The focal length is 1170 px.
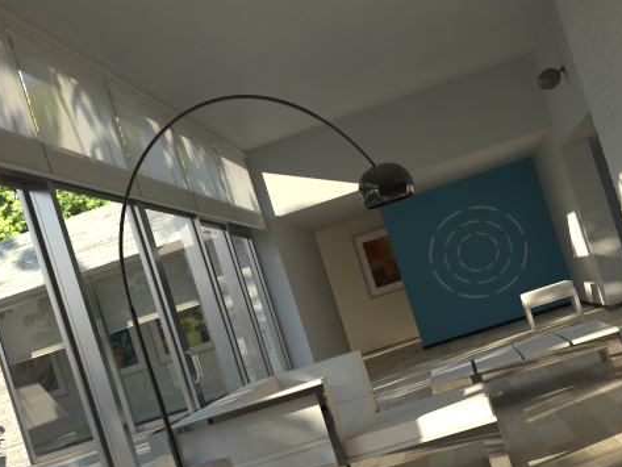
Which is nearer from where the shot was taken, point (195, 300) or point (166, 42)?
point (166, 42)

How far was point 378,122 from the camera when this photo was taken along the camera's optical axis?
45.1 ft

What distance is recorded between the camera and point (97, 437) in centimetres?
611

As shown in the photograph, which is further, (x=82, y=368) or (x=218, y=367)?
(x=218, y=367)

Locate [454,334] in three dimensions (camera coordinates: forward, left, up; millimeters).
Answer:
(16966, -2075, -1474)

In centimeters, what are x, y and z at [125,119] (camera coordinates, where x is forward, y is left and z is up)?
(846, 134, 82)

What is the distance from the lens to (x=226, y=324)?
9.91 metres

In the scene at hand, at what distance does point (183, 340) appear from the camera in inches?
319

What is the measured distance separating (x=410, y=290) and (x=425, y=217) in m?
1.07

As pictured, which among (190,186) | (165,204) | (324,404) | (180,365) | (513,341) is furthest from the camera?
(513,341)

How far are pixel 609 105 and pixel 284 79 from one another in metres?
3.12

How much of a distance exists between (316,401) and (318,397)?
9cm

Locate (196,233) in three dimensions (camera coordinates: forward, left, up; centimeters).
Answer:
(996, 98, 0)

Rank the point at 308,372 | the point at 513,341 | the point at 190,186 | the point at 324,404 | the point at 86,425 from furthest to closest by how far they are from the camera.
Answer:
the point at 513,341, the point at 190,186, the point at 308,372, the point at 86,425, the point at 324,404

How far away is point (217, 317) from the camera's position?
31.9 ft

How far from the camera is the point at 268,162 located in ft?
45.6

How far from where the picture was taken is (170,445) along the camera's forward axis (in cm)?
522

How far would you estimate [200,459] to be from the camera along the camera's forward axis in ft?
17.3

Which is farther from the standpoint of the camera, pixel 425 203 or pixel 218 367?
pixel 425 203

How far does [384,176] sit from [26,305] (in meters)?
1.88

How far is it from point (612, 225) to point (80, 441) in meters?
8.91

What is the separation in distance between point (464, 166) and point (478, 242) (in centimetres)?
215

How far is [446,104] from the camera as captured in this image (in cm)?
1367
